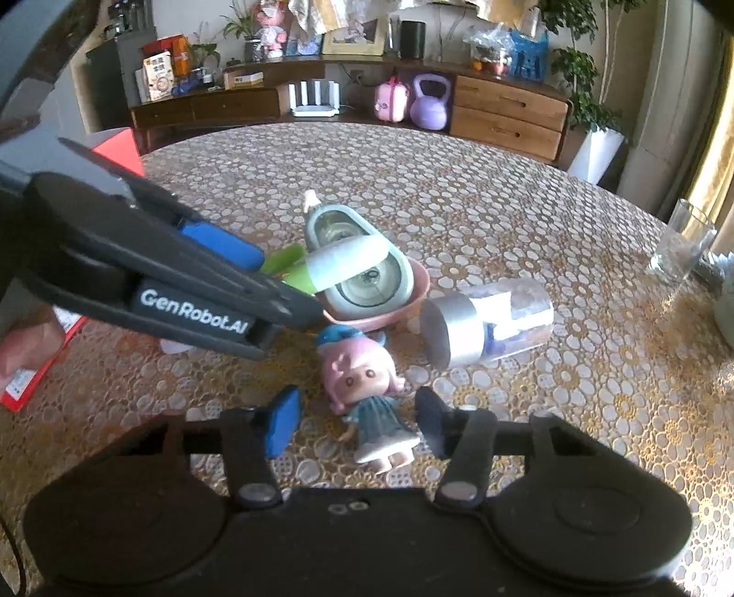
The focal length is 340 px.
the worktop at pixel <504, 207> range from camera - 12.0 inches.
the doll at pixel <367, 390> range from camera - 5.7 inches.
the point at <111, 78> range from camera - 55.4 inches.
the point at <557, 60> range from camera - 42.3 inches.
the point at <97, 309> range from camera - 2.5 inches.
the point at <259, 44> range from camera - 52.4 inches.
